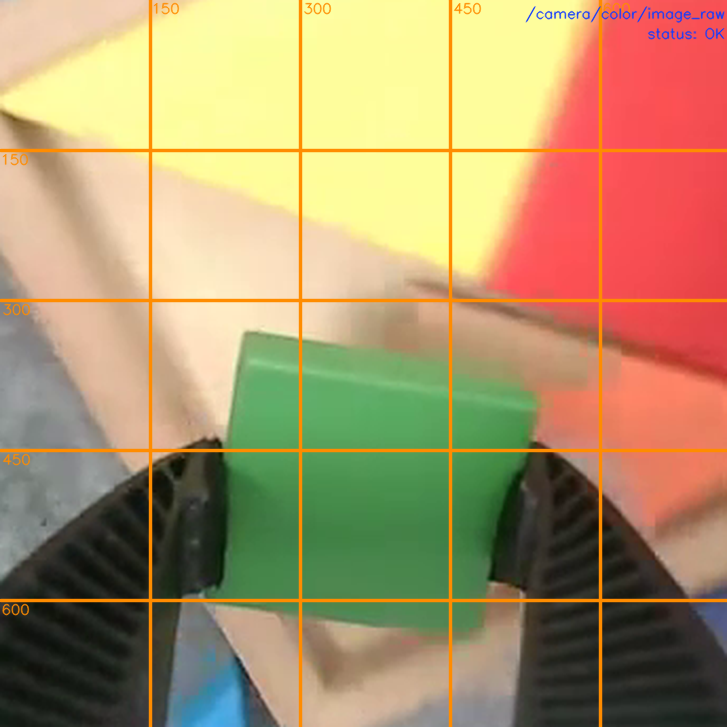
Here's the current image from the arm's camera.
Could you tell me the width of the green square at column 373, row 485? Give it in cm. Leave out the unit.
3.6
